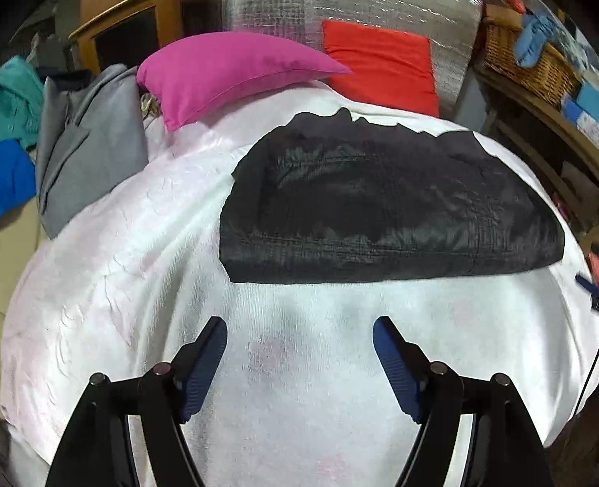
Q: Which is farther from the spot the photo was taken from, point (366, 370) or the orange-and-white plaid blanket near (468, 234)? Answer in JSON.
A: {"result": null}
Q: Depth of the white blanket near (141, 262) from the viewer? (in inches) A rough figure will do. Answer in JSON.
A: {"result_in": 9}
